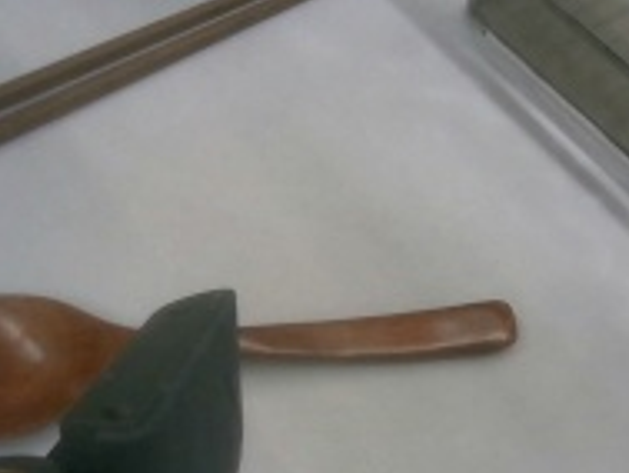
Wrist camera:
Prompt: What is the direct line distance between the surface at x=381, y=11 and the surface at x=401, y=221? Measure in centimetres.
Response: 10.1 centimeters

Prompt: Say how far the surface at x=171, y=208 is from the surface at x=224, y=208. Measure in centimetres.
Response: 1.7 centimeters

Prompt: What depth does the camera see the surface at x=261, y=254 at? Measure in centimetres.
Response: 23.2 centimeters

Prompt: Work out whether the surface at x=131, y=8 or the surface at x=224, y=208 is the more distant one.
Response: the surface at x=131, y=8

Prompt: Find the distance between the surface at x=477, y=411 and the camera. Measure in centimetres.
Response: 20.6 centimeters

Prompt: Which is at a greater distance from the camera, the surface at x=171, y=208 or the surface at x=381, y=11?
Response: the surface at x=381, y=11

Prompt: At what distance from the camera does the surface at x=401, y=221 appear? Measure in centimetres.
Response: 24.1 centimeters

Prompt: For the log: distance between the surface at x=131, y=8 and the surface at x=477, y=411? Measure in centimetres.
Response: 19.8 centimeters

